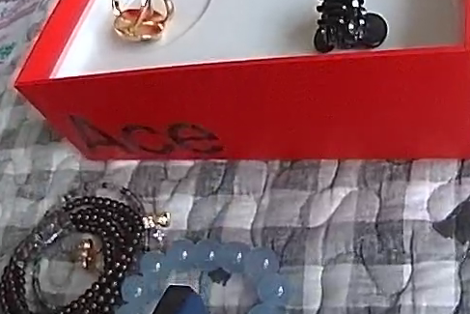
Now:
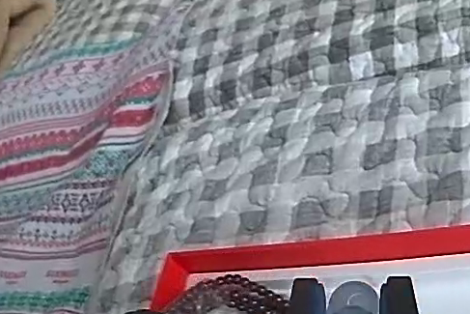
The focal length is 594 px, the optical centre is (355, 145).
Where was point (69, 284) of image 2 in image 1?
out of view
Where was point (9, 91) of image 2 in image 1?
out of view
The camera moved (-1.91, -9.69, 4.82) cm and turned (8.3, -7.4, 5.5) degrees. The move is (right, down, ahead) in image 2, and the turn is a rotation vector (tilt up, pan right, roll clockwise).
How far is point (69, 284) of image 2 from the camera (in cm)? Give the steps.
Same point in image 1: out of view, so can't triangulate
Estimated depth ≈ 40.2 cm
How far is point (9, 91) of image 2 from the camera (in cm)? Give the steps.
Same point in image 1: out of view, so can't triangulate
Estimated depth ≈ 66.0 cm
